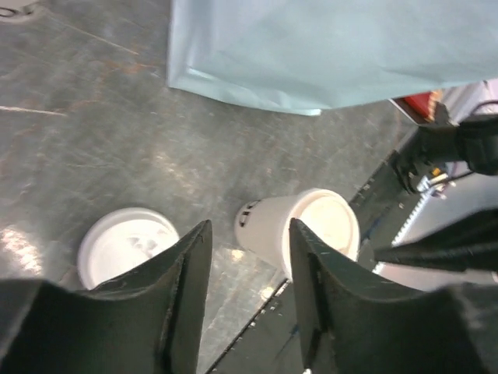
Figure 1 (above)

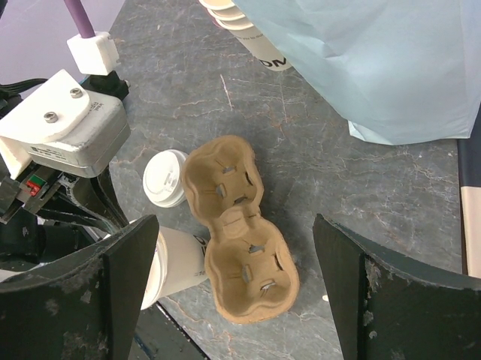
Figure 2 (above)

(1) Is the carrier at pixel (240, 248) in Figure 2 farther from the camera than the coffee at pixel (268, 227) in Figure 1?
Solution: yes
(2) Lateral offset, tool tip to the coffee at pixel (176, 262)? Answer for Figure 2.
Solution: left by 2.4 inches
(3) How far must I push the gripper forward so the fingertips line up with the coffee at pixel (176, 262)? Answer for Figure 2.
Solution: 2.0 inches
